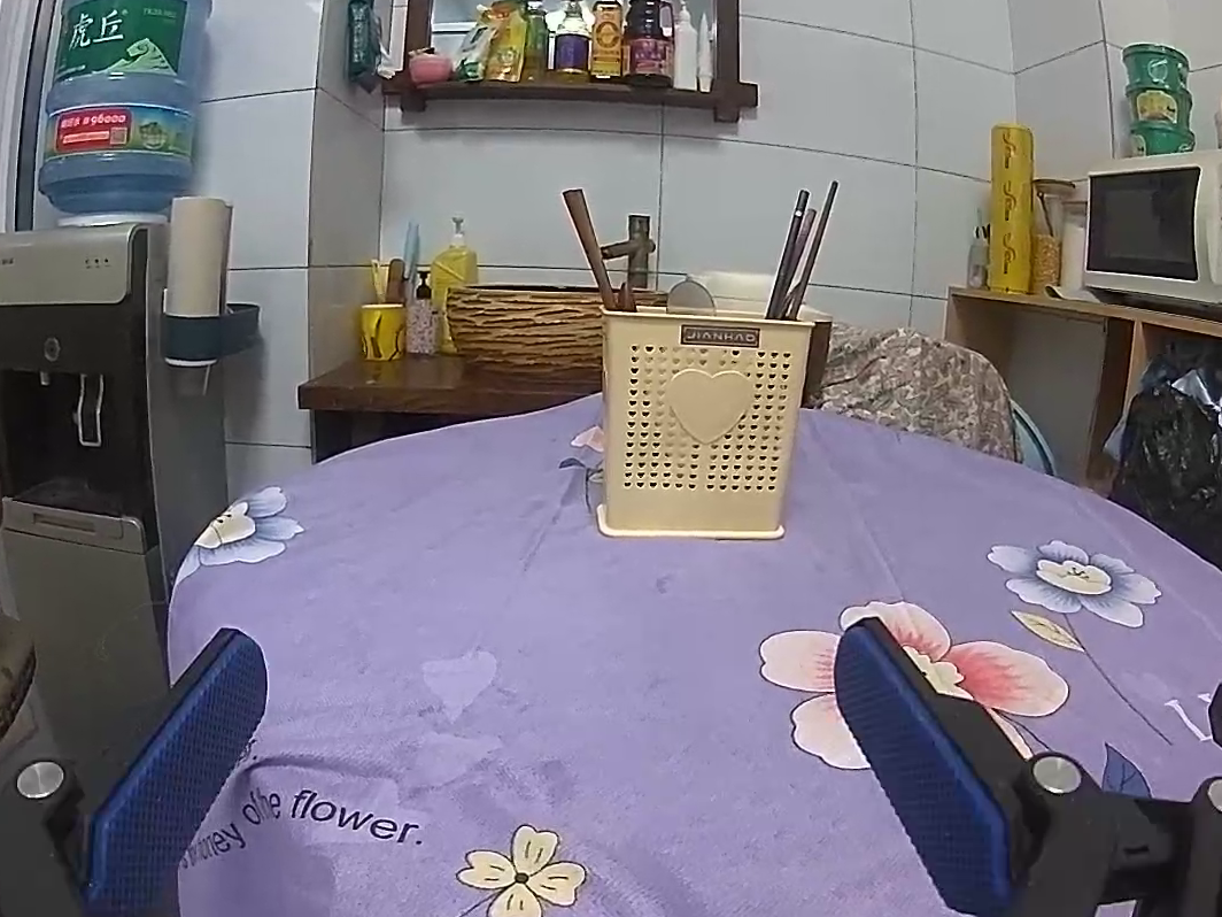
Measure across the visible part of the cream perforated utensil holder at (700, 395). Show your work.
True span ≈ 13.3 cm
Opposite edges: (605, 422), (796, 428)
Apparent span = √((796 - 605)² + (428 - 422)²) = 191 px
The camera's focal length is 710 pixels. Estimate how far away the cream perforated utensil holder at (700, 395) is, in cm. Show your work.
Distance from the camera = focal length × true span / apparent span = 710 × 13.3 / 191 = 49.4 cm
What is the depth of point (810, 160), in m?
1.38
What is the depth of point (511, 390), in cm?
104.9
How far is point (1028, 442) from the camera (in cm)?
113.6
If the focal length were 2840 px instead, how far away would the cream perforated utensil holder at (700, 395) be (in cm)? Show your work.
Distance from the camera = focal length × true span / apparent span = 2840 × 13.3 / 191 = 197.8 cm
